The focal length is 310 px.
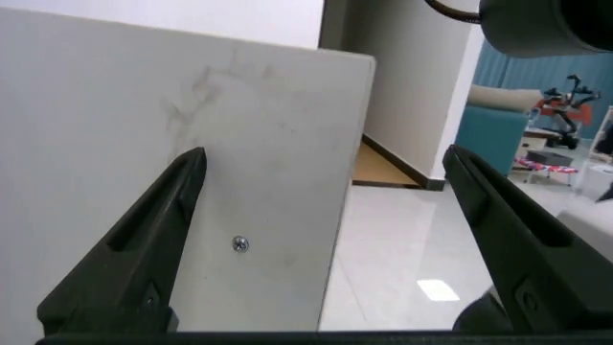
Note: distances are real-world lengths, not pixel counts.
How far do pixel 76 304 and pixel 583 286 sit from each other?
111 millimetres

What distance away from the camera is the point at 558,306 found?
72 mm

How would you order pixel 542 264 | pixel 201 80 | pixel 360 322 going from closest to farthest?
pixel 542 264 → pixel 201 80 → pixel 360 322

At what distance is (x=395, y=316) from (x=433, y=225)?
2.598 ft

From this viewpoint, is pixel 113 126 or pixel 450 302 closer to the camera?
pixel 113 126

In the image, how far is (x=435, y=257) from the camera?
1396 millimetres

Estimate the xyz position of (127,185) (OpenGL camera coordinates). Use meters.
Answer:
(-0.085, -0.004, -0.151)

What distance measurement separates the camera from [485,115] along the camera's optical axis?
6.330ft

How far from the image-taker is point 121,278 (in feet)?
0.233

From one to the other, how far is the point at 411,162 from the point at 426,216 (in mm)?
454

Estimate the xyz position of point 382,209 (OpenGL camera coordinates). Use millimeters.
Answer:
(427, -179, -1727)

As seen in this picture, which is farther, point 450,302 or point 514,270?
point 450,302

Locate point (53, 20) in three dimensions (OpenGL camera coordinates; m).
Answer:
(-0.109, 0.068, -0.135)

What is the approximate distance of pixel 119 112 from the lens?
0.144m

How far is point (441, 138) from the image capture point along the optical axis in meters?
1.800

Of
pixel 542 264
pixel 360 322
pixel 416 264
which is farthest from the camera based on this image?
pixel 416 264

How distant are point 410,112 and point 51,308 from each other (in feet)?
7.292

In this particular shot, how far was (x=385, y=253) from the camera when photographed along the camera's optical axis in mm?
1338

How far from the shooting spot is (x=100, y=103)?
0.470 ft

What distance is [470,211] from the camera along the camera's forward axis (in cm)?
11.0

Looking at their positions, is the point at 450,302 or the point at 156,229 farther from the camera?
the point at 450,302

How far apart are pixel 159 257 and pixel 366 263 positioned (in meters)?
1.240

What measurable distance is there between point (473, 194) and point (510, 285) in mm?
32
